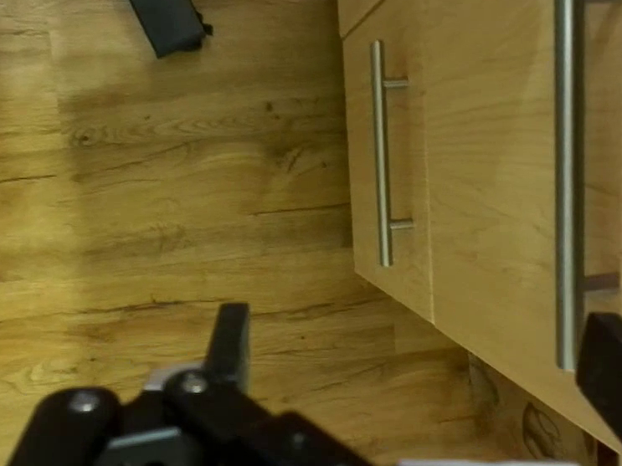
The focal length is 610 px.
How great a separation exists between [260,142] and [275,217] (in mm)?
108

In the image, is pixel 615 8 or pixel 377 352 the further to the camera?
pixel 377 352

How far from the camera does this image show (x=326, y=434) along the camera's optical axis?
0.092 meters

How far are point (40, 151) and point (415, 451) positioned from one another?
71.1 cm

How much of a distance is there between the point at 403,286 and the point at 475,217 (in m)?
0.187

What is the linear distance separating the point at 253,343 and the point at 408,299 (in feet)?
1.215

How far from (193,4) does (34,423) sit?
0.824 m

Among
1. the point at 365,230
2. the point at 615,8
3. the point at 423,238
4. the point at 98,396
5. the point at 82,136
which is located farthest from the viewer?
the point at 82,136

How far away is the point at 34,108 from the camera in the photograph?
2.696ft

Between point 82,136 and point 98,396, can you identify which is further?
point 82,136

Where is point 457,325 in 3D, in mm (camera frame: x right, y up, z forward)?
(115, -73, 480)

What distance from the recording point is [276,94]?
2.864ft

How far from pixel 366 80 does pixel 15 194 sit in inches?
19.46

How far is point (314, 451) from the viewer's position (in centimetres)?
8.8

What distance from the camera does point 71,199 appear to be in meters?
0.839

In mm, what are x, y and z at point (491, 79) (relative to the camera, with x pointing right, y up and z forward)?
(113, 96, 390)

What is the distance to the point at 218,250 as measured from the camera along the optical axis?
0.879 m

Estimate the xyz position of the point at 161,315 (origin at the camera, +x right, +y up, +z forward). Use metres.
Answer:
(-0.215, -0.119, 0.874)

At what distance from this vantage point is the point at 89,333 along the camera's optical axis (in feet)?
2.823

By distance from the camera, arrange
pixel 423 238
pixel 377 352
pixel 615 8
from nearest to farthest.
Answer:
1. pixel 615 8
2. pixel 423 238
3. pixel 377 352

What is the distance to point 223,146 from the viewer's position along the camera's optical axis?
2.844ft

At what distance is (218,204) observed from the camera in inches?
34.37

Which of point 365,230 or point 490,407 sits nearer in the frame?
point 365,230
